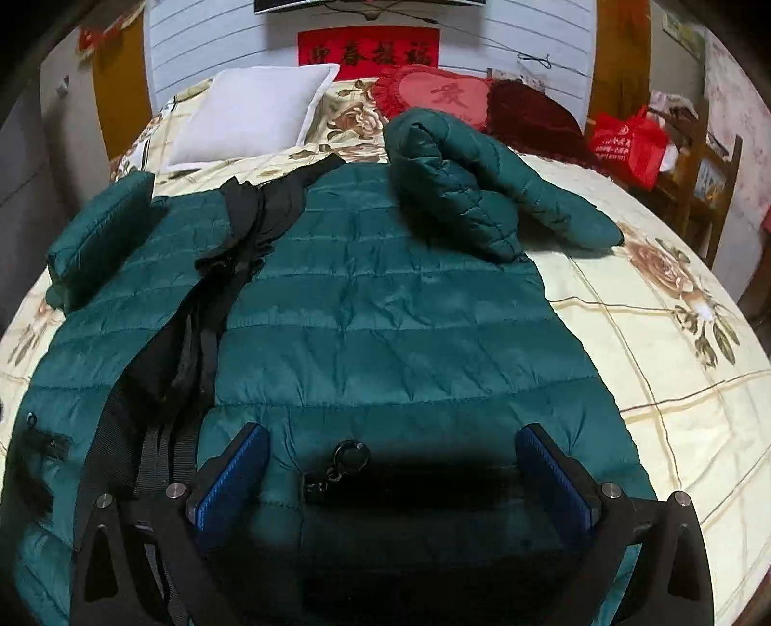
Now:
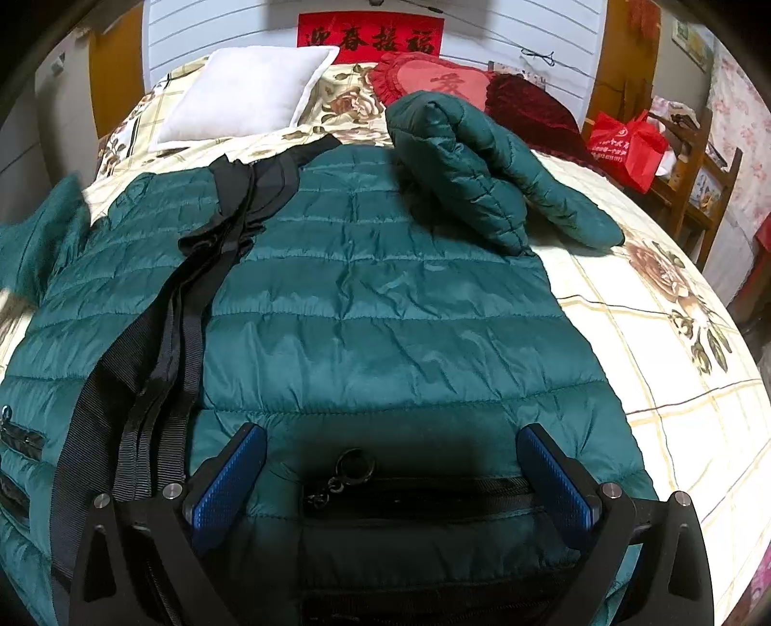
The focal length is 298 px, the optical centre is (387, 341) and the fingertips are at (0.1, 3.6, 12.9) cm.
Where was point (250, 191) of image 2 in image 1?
[260, 213]
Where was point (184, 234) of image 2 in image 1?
[199, 256]
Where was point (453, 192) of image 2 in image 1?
[443, 206]
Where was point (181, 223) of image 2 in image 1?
[196, 245]
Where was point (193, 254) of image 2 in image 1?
[208, 275]
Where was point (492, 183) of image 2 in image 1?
[480, 195]
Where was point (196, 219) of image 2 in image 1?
[210, 241]
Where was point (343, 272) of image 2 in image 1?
[345, 288]
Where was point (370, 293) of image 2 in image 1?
[369, 306]
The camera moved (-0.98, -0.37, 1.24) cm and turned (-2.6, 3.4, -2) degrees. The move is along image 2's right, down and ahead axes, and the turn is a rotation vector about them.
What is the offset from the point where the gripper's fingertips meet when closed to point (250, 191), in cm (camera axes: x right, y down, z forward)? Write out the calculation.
Same point in image 1: (260, 213)
Lens distortion: too large to triangulate
Depth by eye: about 20.4 cm
Right of the camera: about -11.3 cm
Down from the camera: about -12.4 cm
Offset = (right, down, depth) - fingertips = (-11.3, -12.4, 20.4) - (0.1, 3.6, 12.9) = (-11.4, -16.0, 7.5) cm
Between the fingers? no
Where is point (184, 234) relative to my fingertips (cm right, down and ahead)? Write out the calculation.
Same point in image 1: (199, 256)
Lens distortion: too large to triangulate
Depth by eye: about 18.0 cm
Right of the camera: about -15.7 cm
Down from the camera: about -8.3 cm
Offset = (right, down, depth) - fingertips = (-15.7, -8.3, 18.0) - (0.1, 3.6, 12.9) = (-15.8, -11.9, 5.1) cm
Between the fingers? no
